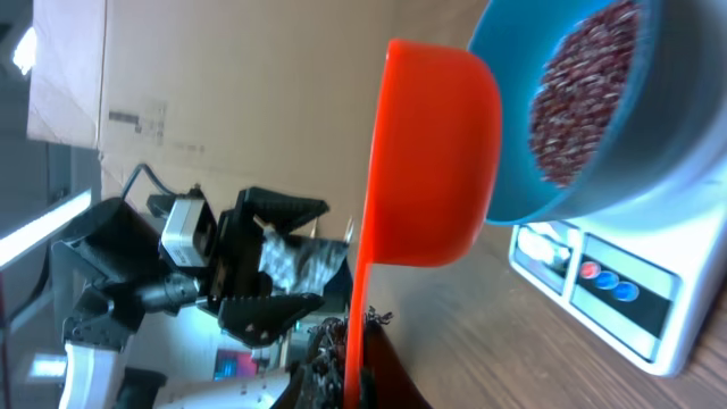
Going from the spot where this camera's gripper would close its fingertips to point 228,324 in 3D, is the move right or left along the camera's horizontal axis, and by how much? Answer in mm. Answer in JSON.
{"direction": "left", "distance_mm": 103}

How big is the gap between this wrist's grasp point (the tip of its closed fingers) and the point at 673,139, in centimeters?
16.9

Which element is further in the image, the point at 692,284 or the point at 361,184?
the point at 361,184

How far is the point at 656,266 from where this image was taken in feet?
0.666

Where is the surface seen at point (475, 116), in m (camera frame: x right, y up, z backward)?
(0.029, 0.022, -0.093)

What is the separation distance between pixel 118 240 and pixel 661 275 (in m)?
0.390

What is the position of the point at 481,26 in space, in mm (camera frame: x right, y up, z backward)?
(88, 129, -269)

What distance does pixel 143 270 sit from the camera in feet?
1.096

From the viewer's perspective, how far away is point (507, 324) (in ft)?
1.158

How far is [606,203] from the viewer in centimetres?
19.3

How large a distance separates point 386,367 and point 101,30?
1.005 m

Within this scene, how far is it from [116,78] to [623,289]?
100.2 centimetres

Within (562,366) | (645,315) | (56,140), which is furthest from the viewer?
(56,140)

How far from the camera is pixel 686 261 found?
0.188 m

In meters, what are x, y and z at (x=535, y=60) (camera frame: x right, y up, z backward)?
(0.132, 0.107, -0.277)

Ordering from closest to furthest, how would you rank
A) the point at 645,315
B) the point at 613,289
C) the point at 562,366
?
1. the point at 645,315
2. the point at 613,289
3. the point at 562,366

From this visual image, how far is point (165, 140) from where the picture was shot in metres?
0.913

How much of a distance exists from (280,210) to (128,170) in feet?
2.497

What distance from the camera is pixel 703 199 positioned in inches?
7.22

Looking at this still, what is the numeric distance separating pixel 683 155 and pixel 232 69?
2.920ft

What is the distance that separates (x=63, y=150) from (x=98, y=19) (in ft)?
7.501

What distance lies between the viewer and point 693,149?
0.174 metres

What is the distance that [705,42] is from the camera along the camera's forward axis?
0.506ft

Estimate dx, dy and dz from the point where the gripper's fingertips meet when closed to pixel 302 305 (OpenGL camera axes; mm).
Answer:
(-47, -49, -206)

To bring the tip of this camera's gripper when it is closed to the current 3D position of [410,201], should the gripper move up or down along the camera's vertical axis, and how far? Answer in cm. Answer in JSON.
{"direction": "up", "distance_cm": 3.5}

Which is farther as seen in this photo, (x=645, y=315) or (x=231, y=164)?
(x=231, y=164)

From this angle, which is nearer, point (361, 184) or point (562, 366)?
point (562, 366)
